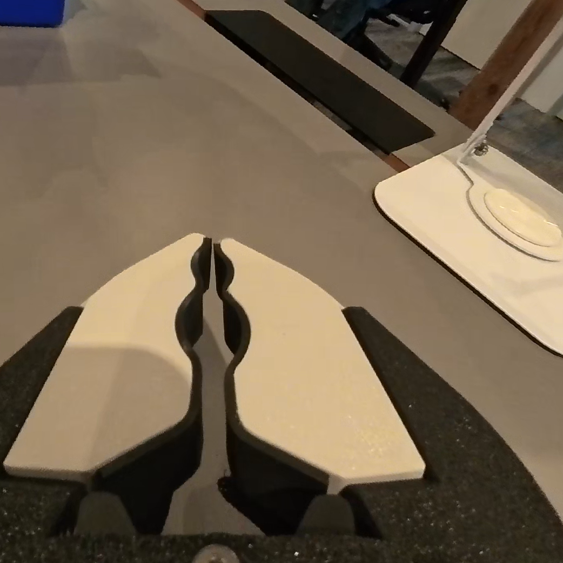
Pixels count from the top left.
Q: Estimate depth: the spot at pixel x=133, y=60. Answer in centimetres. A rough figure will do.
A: 33 centimetres
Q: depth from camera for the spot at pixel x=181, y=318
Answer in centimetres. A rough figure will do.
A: 9 centimetres
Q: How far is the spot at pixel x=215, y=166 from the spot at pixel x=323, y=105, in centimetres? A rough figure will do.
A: 17 centimetres
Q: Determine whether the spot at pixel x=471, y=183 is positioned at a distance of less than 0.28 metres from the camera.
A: No
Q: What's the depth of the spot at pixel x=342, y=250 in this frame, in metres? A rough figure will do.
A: 0.27 metres
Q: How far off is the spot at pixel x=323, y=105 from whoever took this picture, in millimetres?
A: 406 millimetres
